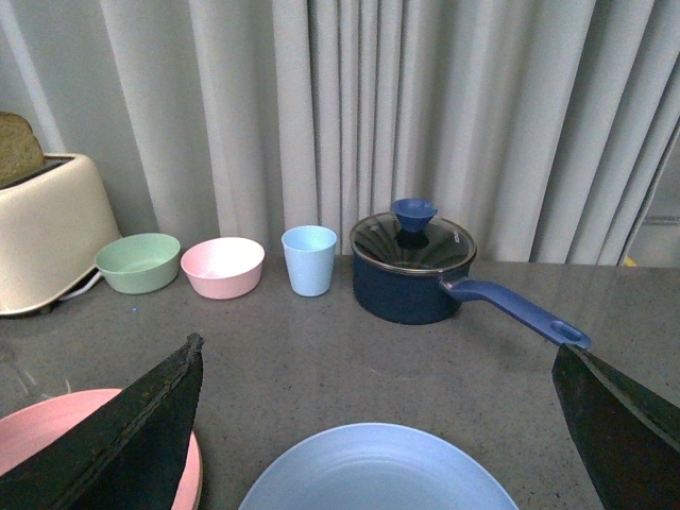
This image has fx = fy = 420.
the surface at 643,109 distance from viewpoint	21.8 inches.
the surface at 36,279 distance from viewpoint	21.4 inches.
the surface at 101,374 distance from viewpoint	18.5 inches.
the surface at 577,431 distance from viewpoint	3.6 inches.
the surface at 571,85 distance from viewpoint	21.4 inches.
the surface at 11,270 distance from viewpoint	20.4 inches.
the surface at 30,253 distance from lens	20.9 inches.
